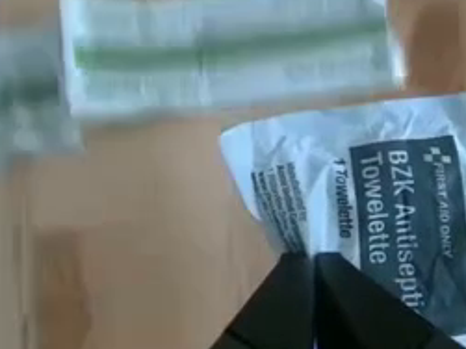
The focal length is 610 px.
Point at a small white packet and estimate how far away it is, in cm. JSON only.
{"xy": [388, 219], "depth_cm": 10.9}
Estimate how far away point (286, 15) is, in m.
0.161
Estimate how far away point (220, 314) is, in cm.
14.7
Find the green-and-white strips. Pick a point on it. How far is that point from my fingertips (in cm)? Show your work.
Where the fingertips would meet: at (317, 275), depth ≈ 10.9 cm
Green-and-white strips: at (223, 39), depth ≈ 15.9 cm
Forward = object depth - fingertip depth = 15.9 - 10.9 = 5.0 cm
Right of the fingertips ≈ -2.0 cm
Down from the fingertips ≈ -5.4 cm
Distance = sqrt(forward^2 + right^2 + down^2) = sqrt(5.0^2 + (-2.0)^2 + (-5.4)^2) = 7.6 cm
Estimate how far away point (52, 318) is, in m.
0.145
